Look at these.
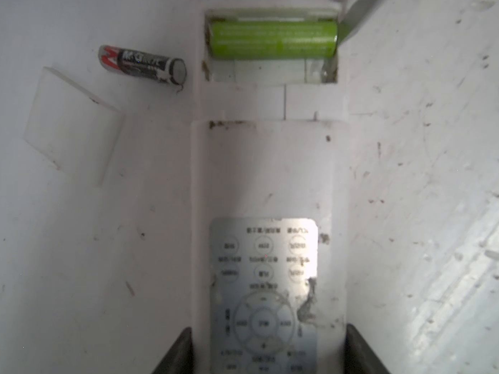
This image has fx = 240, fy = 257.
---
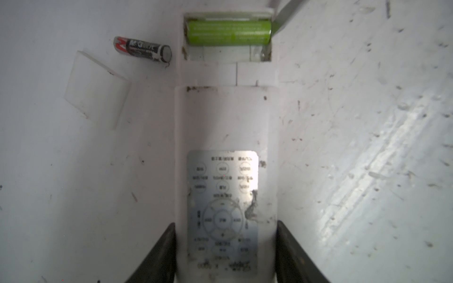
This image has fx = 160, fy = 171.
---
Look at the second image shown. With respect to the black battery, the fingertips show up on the right side of the frame.
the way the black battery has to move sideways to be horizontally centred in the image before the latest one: right.
